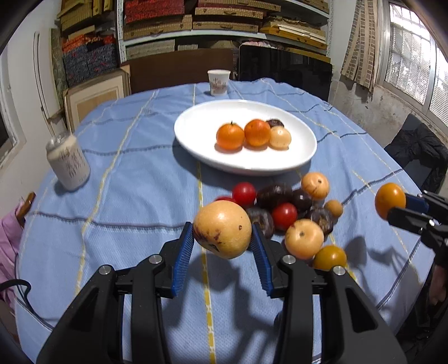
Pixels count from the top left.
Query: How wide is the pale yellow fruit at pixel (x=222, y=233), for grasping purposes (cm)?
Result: 3.9 cm
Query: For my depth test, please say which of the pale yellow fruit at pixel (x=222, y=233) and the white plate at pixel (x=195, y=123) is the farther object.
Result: The white plate
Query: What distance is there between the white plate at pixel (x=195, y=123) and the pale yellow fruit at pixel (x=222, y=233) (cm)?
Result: 27.1 cm
